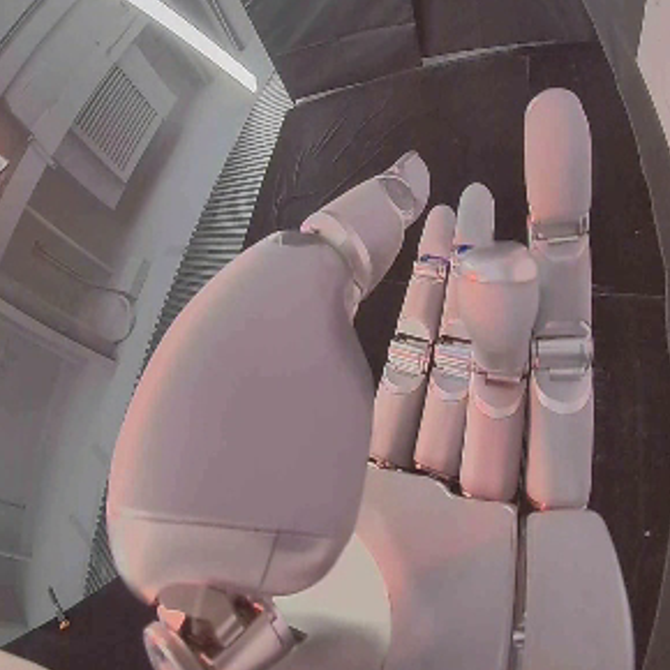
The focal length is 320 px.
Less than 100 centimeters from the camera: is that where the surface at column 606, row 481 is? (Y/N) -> Y
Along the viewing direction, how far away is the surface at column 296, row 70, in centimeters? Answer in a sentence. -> It's 114.3 centimeters away.
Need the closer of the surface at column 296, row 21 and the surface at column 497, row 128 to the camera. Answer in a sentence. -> The surface at column 497, row 128 is closest.
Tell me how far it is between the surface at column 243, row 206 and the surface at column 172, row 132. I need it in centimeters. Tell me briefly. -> roughly 94.4 centimeters
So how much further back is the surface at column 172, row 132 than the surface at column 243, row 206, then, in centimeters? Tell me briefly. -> 41.3 centimeters.
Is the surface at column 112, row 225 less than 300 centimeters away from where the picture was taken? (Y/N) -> Y
